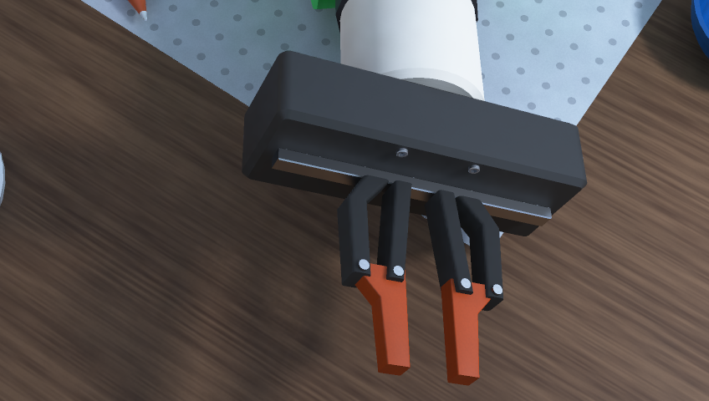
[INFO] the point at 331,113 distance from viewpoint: 40.1 cm
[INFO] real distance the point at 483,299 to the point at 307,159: 9.3 cm
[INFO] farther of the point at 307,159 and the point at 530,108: the point at 530,108
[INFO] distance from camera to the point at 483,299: 41.4 cm
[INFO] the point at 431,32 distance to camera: 44.0 cm
